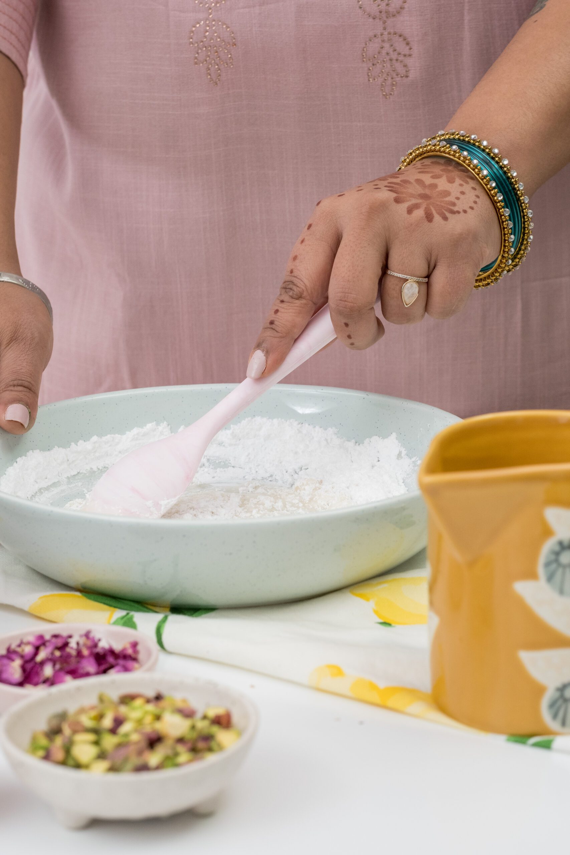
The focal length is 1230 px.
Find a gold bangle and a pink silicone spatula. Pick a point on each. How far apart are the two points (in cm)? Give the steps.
Gold bangle: pixel (491, 189), depth ≈ 54.6 cm
Pink silicone spatula: pixel (187, 446), depth ≈ 56.8 cm
Difference across the image ≈ 17.8 cm
Depth difference = 56.8 - 54.6 = 2.2 cm
Straight-line distance = sqrt(difference across the image^2 + depth difference^2) = sqrt(17.8^2 + 2.2^2) = 17.9 cm
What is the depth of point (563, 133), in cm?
56.9
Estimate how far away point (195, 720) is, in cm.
38.3
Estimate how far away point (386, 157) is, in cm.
67.8
